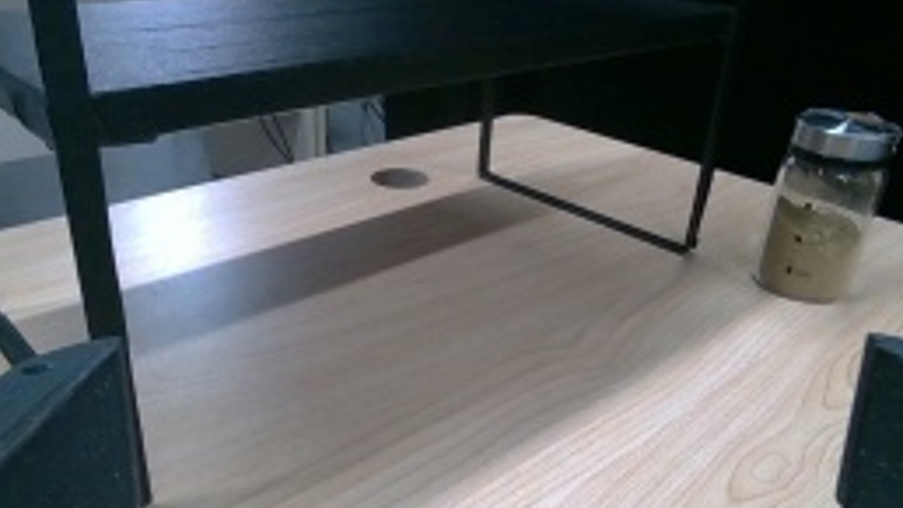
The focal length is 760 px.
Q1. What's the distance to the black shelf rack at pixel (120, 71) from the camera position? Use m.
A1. ~0.296m

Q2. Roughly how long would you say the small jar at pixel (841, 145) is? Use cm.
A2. ~13.3cm

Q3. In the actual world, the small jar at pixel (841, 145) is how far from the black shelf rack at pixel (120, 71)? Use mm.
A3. ~471mm

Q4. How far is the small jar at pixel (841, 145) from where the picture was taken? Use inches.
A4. ~20.4in

